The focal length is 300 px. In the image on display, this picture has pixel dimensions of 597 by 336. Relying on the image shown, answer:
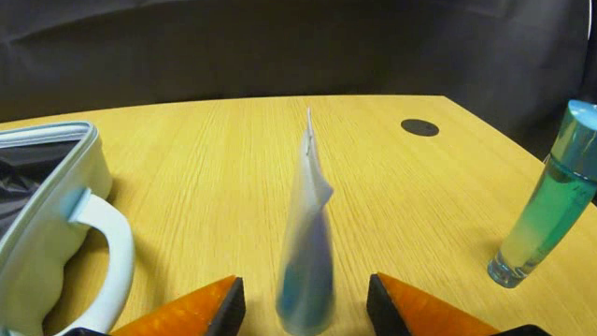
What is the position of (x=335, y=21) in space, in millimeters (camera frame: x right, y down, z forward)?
(53, -244, 384)

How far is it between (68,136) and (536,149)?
0.837m

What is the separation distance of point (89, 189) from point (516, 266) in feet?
0.994

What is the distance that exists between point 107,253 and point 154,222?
0.051 metres

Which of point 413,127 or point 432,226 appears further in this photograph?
point 413,127

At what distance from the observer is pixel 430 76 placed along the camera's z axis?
45.3cm

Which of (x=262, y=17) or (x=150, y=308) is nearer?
(x=150, y=308)

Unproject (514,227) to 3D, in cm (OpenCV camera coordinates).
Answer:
(13.6, 4.5, 14.9)

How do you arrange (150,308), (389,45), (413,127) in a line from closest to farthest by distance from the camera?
(150,308), (413,127), (389,45)

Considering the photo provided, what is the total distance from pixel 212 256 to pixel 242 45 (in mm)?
339

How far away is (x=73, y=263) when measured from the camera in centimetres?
16.5

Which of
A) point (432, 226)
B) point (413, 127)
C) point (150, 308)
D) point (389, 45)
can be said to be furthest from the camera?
point (389, 45)

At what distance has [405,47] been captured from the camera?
418 mm

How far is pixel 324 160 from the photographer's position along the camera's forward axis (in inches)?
11.42

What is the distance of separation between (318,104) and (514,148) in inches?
11.24

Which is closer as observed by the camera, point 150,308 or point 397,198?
point 150,308

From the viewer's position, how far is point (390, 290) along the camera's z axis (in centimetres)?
12.2

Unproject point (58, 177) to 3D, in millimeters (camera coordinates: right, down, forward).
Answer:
(-157, 9, 146)

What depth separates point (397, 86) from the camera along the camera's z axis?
462 millimetres

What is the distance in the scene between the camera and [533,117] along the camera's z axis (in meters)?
0.491

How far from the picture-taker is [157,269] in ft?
0.587

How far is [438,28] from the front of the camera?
398mm

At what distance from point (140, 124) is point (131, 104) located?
0.295 feet
